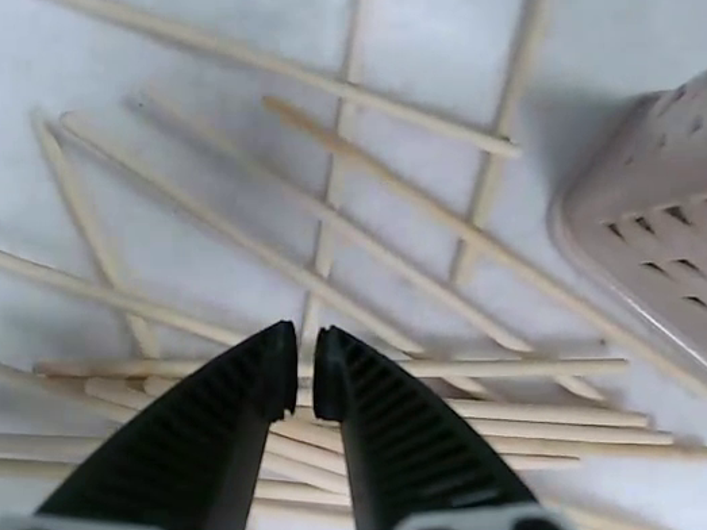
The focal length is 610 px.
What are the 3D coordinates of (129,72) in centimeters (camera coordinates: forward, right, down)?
(20.8, -7.7, -6.6)

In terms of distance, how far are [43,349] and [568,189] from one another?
0.186m

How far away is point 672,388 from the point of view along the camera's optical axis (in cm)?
21.6

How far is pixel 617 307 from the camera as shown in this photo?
21.6 cm

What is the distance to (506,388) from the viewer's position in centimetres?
21.1

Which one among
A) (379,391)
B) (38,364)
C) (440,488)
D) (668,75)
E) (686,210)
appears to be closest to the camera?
(440,488)

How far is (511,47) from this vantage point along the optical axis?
0.222m

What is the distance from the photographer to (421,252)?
21.2 cm

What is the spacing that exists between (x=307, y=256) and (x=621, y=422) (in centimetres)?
12.1

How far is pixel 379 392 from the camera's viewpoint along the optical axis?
11.3cm

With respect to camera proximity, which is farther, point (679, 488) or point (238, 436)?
point (679, 488)

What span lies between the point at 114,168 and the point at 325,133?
0.073 meters

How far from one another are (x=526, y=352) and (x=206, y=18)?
161 mm

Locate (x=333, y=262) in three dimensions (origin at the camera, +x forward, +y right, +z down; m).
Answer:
(0.209, -0.007, -0.001)

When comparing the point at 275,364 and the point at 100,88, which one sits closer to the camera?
the point at 275,364

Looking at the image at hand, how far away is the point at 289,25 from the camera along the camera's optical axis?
0.707 ft

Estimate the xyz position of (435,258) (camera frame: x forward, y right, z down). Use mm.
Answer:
(213, 29, -2)

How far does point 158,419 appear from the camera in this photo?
0.332 ft

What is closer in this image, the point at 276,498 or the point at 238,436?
the point at 238,436

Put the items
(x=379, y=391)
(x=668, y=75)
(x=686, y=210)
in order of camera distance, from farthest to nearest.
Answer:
(x=668, y=75) → (x=686, y=210) → (x=379, y=391)

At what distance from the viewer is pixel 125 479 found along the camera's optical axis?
0.285 ft

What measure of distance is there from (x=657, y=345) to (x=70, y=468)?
0.200 m

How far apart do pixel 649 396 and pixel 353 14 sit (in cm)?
16.9
